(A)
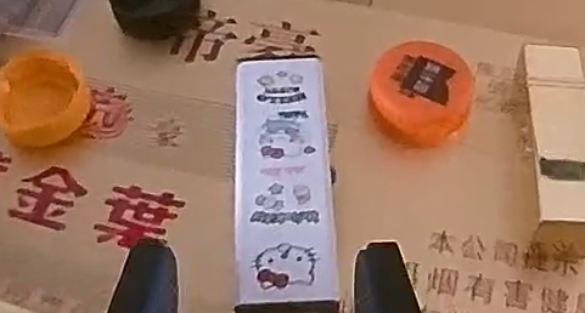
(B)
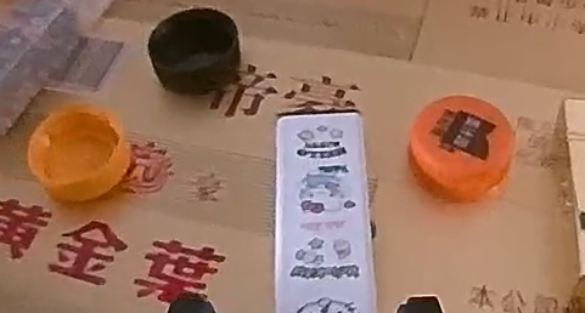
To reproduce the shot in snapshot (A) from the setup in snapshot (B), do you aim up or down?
down
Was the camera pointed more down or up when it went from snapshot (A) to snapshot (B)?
up
